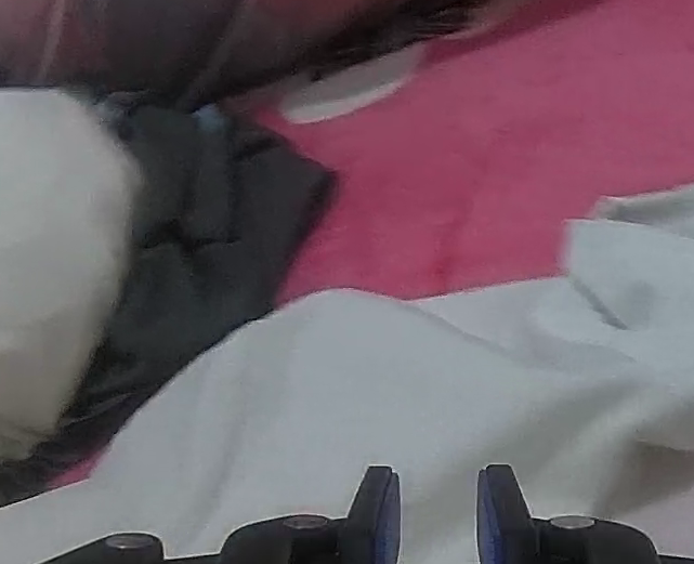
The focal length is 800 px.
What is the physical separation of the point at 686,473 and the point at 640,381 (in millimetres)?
34

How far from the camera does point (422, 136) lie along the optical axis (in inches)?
16.22

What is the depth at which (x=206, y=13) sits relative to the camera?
45.8 centimetres

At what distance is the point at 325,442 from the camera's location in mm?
246

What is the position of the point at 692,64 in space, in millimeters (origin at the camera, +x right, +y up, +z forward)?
(160, 104, 350)

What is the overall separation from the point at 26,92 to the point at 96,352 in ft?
0.412

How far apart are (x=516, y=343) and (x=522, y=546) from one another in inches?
6.39

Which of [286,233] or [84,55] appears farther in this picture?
[84,55]

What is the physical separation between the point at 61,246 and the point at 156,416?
0.085m

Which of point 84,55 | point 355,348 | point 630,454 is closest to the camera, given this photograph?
point 630,454

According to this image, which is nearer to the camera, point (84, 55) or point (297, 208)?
point (297, 208)

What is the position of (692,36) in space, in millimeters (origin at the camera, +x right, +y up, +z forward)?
(169, 124, 367)

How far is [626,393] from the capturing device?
198mm

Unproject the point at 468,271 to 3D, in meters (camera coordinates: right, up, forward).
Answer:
(0.047, 0.004, 0.313)

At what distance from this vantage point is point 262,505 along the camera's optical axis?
0.811ft

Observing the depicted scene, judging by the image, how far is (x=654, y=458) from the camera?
21.4cm

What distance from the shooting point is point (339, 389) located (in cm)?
25.5

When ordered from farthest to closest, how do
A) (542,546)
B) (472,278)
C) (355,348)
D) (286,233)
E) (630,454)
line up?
(286,233)
(472,278)
(355,348)
(630,454)
(542,546)

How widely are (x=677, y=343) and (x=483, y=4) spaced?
35.2 cm

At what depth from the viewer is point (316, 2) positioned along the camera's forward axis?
1.531 ft

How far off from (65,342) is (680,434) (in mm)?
244

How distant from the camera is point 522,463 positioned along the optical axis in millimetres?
210

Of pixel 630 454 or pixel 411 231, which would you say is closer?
pixel 630 454
